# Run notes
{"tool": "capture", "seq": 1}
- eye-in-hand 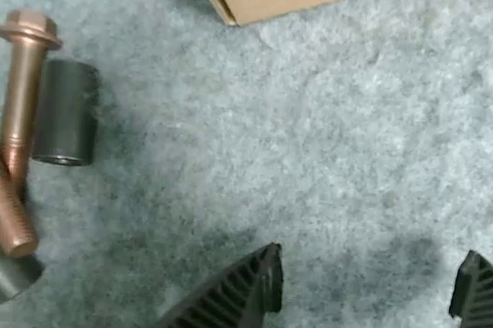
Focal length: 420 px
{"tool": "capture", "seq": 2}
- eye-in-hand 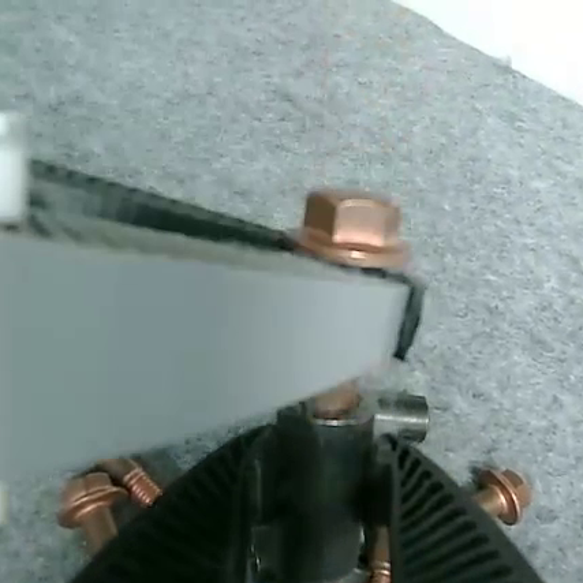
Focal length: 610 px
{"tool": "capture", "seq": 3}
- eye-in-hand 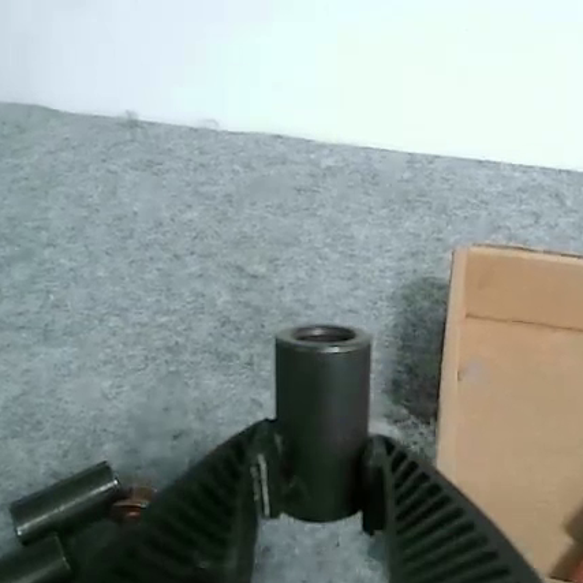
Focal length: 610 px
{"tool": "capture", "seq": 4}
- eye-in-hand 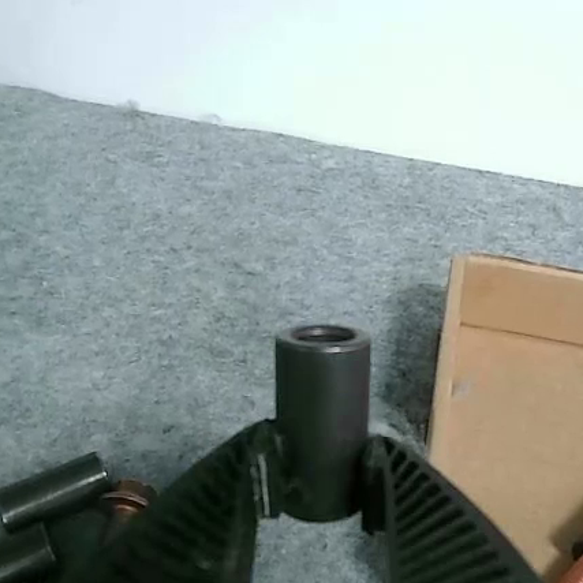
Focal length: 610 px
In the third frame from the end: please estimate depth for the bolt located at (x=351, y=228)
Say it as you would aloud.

nine centimetres

